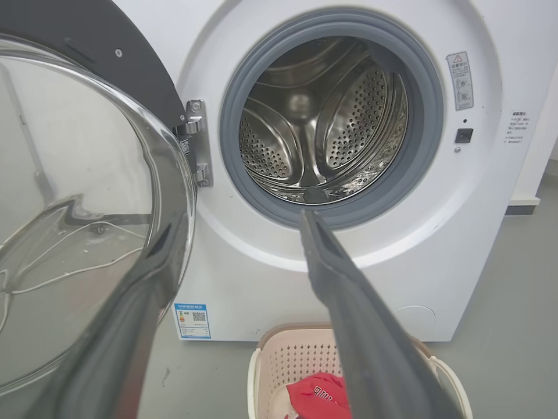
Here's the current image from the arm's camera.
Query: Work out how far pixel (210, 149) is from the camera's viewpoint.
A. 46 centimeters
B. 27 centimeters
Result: A
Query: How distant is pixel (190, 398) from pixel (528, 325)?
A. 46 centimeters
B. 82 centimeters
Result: B
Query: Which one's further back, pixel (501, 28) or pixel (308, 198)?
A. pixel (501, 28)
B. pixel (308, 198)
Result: B
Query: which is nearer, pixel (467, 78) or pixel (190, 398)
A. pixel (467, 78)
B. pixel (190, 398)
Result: A
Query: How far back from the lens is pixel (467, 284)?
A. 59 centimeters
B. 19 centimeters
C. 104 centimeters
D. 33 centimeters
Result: A
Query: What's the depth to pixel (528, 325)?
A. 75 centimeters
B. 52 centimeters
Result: A
